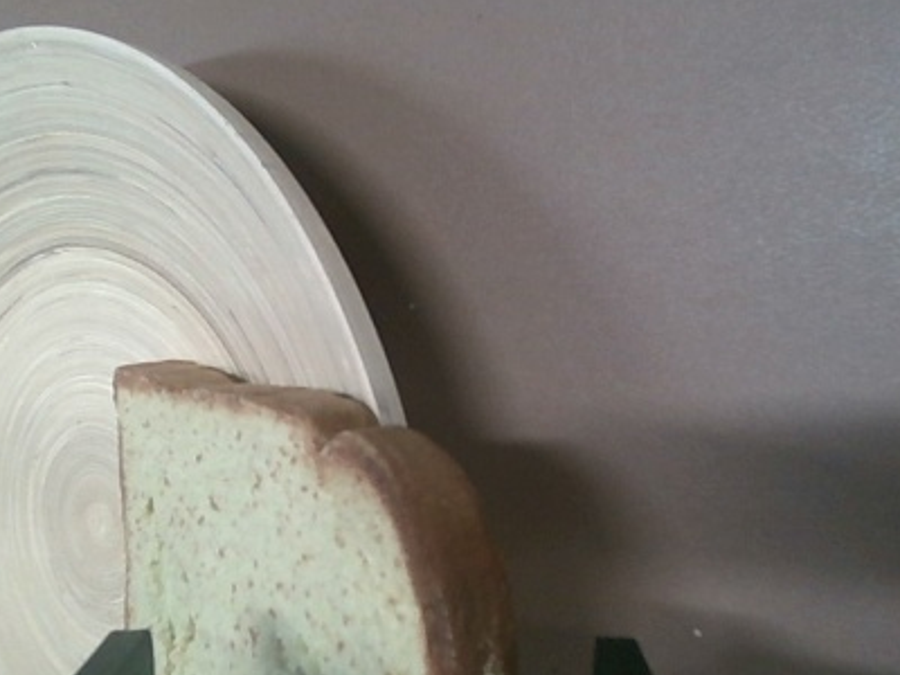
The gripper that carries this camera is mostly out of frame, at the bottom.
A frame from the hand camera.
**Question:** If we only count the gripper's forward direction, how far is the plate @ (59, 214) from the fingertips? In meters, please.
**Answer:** 0.119 m

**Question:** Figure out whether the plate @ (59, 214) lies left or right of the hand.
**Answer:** left

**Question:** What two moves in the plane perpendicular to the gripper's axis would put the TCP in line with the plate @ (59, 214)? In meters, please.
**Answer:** 0.106 m left and 0.090 m up

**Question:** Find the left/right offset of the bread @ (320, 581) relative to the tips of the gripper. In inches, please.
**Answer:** 0.4 in left

